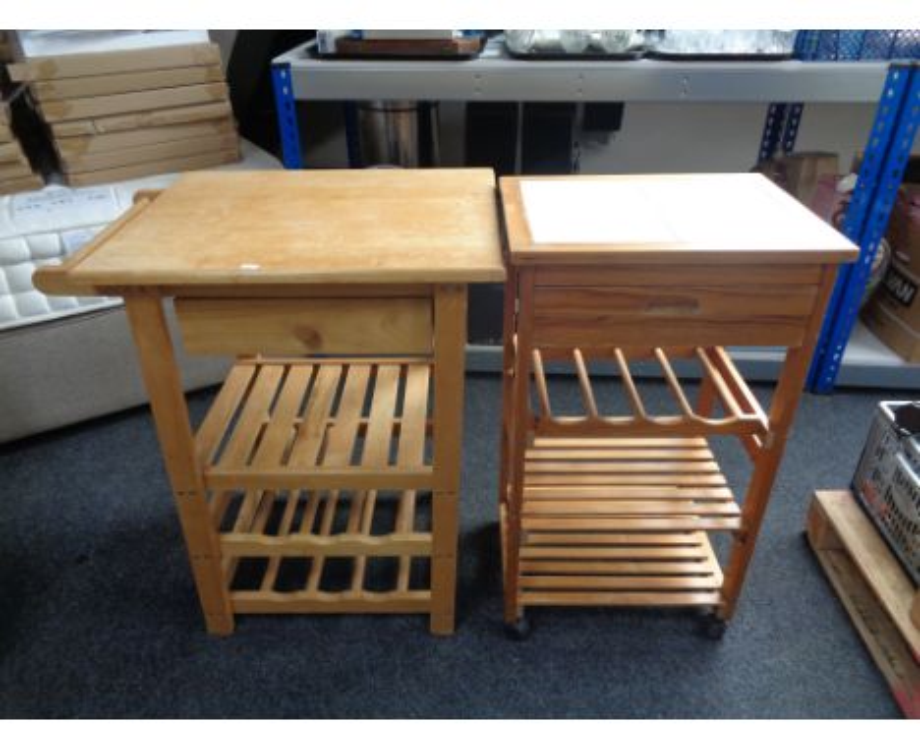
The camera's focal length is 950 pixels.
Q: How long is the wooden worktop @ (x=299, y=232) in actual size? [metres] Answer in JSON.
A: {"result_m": 0.88}
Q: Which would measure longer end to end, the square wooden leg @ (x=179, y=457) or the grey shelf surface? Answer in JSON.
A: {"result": "grey shelf surface"}
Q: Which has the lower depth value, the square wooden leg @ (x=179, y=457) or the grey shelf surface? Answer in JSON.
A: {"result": "square wooden leg"}
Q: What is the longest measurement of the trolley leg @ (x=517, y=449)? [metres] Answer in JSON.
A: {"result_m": 0.70}
